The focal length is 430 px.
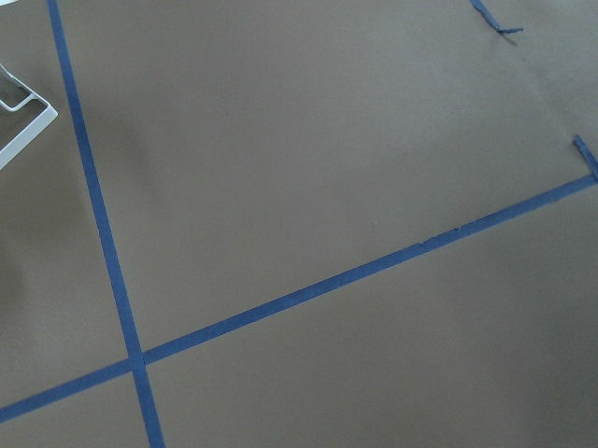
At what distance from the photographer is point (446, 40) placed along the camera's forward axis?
0.42 meters

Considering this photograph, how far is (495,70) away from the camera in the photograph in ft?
1.33

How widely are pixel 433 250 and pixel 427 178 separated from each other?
0.208 ft

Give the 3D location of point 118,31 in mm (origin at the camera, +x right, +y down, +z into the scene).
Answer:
(-180, -195, 432)

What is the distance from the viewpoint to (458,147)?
37.7cm

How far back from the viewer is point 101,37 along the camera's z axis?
1.408 feet

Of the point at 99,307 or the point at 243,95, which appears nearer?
the point at 99,307

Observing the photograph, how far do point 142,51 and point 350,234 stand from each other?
0.27 m

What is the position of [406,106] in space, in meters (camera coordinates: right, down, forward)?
(0.097, -0.108, 0.392)

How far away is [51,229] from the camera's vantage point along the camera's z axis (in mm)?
358

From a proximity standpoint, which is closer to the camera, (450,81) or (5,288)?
(5,288)

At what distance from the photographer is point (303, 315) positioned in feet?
1.08

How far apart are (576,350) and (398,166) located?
7.56 inches

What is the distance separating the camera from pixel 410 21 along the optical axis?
427 millimetres

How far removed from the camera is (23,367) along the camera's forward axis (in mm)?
320

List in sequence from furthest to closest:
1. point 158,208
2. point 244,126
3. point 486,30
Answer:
point 486,30 > point 244,126 > point 158,208

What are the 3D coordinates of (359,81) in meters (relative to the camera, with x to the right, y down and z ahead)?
(0.055, -0.135, 0.403)

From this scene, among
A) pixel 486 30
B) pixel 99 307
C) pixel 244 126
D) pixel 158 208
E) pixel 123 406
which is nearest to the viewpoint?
pixel 123 406

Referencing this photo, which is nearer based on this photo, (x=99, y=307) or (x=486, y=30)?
(x=99, y=307)

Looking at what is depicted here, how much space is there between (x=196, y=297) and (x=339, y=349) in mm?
116

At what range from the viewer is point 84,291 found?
339 mm

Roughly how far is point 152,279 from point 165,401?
3.60 inches

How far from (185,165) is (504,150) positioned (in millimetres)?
275
